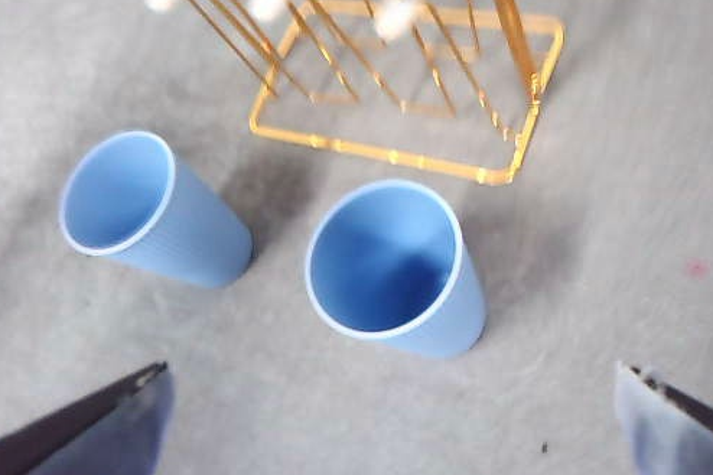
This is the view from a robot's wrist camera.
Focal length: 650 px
Q1. How wide is the blue cup at (136, 207) where the fingers would close on it?
(A) 4.1 inches
(B) 2.9 inches
(C) 8.4 inches
(D) 5.9 inches
A1. (B) 2.9 inches

Q2. How far away does the blue cup at (136, 207) sit from the point where this was shot?
(A) 17.7 inches
(B) 58.3 inches
(C) 32.1 inches
(D) 105.9 inches
A2. (A) 17.7 inches

